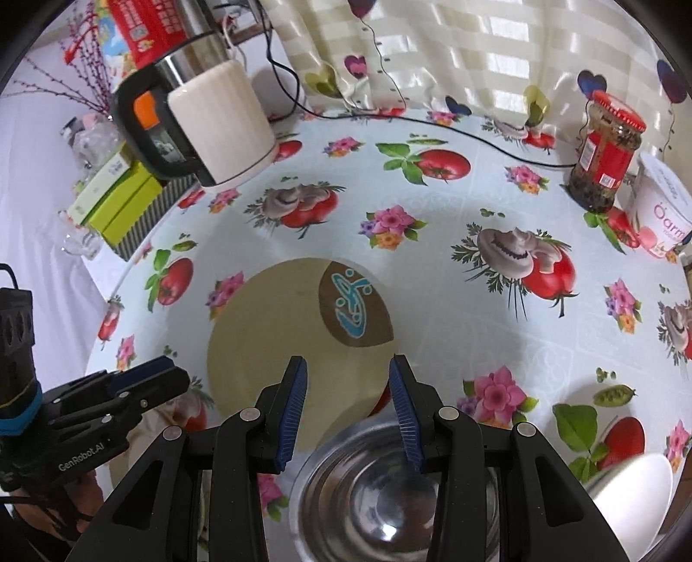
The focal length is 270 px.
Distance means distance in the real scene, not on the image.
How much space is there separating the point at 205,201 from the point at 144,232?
142 mm

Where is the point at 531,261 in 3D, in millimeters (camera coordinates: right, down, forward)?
(160, -28, 187)

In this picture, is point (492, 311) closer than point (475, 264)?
Yes

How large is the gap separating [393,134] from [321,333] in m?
0.296

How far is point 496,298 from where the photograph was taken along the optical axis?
181 millimetres

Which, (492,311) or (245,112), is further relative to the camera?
(245,112)

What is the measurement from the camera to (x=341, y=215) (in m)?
0.258

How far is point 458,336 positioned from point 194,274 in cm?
27.8

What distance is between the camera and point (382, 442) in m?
0.126

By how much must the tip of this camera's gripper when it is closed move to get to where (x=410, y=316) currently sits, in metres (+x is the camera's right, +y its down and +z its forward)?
(0.047, -0.020, 0.062)

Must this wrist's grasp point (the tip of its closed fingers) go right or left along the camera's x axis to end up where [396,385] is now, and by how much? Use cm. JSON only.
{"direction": "right", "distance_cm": 2.0}

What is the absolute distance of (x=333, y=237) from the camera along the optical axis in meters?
0.246

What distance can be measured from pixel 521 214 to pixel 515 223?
0.017 meters

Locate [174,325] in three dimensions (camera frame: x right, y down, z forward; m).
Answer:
(-0.186, 0.034, 0.245)

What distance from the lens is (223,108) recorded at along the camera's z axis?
0.828ft

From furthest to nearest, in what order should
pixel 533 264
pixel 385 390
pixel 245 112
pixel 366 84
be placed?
pixel 366 84 > pixel 245 112 > pixel 533 264 > pixel 385 390

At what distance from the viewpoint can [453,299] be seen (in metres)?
0.190

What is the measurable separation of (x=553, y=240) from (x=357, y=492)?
261 mm

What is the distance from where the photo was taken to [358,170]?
0.292m

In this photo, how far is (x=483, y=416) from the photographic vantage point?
0.144 m

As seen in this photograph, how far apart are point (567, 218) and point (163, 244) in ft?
1.709

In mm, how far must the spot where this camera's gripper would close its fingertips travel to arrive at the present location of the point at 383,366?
39

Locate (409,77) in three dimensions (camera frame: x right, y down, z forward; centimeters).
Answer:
(9.3, -31.3, 28.2)

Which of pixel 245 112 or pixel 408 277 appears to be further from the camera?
pixel 245 112

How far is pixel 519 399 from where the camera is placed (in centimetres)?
14.3

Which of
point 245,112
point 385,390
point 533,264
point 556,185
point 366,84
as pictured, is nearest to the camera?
point 385,390

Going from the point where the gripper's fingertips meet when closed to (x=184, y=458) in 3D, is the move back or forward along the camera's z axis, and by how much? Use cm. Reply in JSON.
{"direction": "back", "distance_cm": 7.5}
